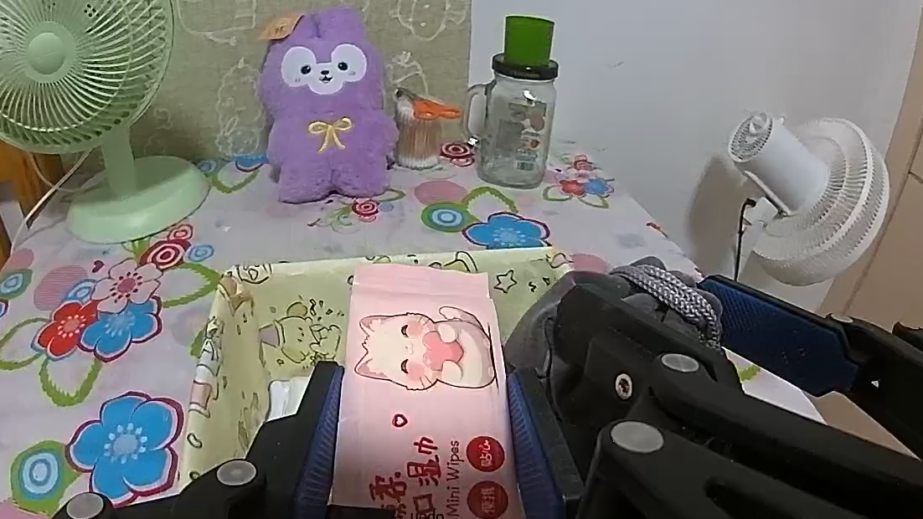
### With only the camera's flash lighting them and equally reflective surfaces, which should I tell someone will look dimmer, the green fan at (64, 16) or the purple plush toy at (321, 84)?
the purple plush toy

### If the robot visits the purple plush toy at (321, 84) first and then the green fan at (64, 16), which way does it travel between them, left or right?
left

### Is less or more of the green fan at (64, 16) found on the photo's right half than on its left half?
less

